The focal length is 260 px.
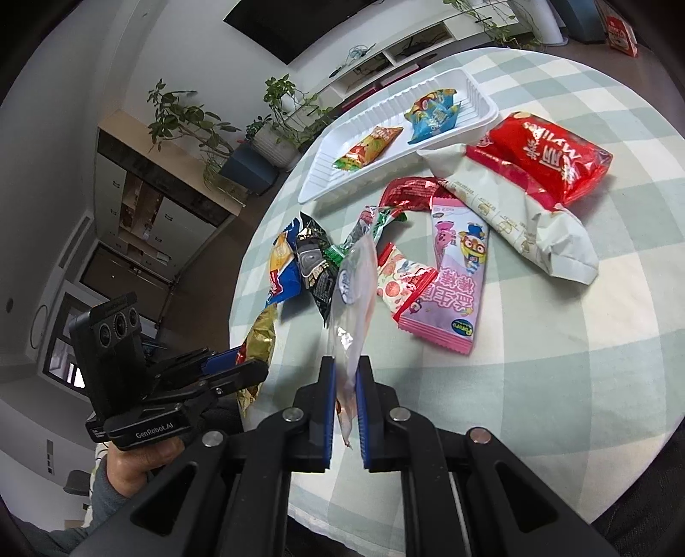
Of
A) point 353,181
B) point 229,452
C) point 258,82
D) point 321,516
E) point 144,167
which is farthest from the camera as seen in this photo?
point 144,167

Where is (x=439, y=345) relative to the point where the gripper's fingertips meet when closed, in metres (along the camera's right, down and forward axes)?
(0.060, -0.006, 0.029)

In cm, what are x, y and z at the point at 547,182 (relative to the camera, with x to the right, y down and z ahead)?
(13.2, -7.4, 11.9)

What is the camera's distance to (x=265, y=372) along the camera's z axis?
0.176m

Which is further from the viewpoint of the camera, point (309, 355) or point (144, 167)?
point (144, 167)

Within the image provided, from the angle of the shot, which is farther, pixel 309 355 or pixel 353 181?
pixel 353 181

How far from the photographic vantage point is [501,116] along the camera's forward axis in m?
0.193

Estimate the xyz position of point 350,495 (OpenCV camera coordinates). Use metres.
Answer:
(0.005, 0.138, 0.145)

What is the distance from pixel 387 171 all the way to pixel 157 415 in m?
0.305

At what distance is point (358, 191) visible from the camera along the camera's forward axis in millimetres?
306

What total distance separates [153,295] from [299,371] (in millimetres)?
5645

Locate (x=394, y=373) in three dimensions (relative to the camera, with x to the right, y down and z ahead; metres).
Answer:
(0.035, 0.052, 0.172)

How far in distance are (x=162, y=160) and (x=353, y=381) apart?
3.291 metres

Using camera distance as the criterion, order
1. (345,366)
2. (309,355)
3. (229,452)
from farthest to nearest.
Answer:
(309,355) > (345,366) > (229,452)

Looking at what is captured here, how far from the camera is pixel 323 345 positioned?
23.2cm

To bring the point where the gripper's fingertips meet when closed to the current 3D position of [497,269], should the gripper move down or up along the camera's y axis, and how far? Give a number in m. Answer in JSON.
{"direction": "up", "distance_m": 0.055}

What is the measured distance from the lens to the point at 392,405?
0.083 metres

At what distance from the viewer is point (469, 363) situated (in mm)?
139

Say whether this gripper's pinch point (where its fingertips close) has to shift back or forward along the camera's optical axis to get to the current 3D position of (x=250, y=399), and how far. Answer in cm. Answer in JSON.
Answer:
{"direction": "forward", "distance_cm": 5.5}

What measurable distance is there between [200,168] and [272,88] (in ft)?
4.722

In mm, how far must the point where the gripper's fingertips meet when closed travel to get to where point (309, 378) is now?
108

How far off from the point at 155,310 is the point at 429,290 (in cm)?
568.1

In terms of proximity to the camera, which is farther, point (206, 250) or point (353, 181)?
point (206, 250)

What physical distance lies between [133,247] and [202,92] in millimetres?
3751

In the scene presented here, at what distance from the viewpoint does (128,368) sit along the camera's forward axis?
162 mm

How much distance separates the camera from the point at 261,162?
220.0 cm

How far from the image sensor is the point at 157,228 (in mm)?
3254
